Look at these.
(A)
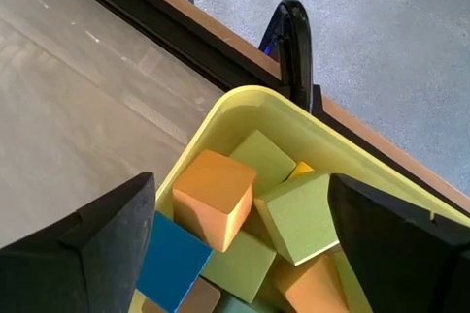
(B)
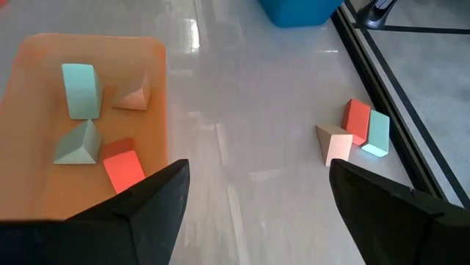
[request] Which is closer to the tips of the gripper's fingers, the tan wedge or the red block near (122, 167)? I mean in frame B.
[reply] The red block.
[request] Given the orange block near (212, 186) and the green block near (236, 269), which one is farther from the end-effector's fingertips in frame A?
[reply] The green block.
